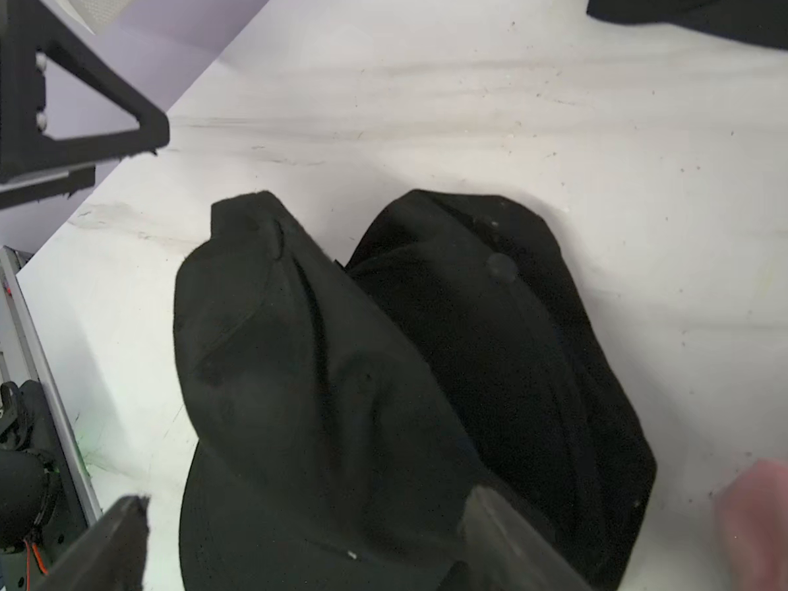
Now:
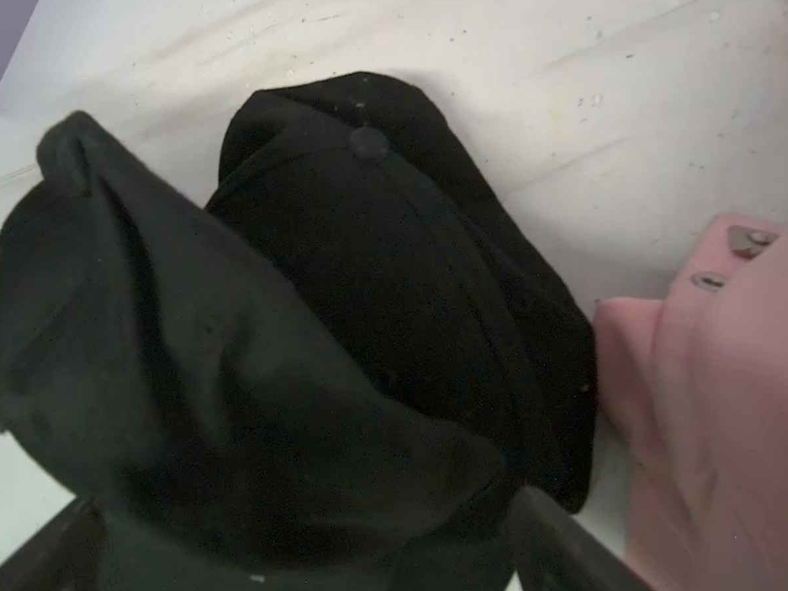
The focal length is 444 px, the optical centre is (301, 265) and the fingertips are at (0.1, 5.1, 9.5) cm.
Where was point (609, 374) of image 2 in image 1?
[737, 517]
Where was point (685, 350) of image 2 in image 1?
out of view
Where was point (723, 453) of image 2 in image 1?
out of view
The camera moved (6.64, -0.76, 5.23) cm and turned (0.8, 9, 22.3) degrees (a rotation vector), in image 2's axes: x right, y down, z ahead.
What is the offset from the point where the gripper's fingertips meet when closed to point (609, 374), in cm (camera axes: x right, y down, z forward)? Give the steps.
Same point in image 1: (737, 517)
Lens distortion: small, but non-square pixels can throw off triangulation
Estimated depth ≈ 15.6 cm
Right of the camera ≈ 10.9 cm
Down from the camera ≈ 3.6 cm
From the fingertips = (right, down, depth) - fingertips = (10.9, 3.6, 15.6) - (0.1, 5.1, 9.5) = (10.8, -1.5, 6.1) cm
Between the fingers? no
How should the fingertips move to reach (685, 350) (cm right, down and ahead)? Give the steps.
Same point in image 1: out of view, so can't triangulate
Estimated depth ≈ 13.0 cm
Right of the camera ≈ 11.3 cm
Down from the camera ≈ 2.3 cm
From the fingertips = (right, down, depth) - fingertips = (11.3, 2.3, 13.0) - (0.1, 5.1, 9.5) = (11.2, -2.8, 3.5) cm
Between the fingers? no
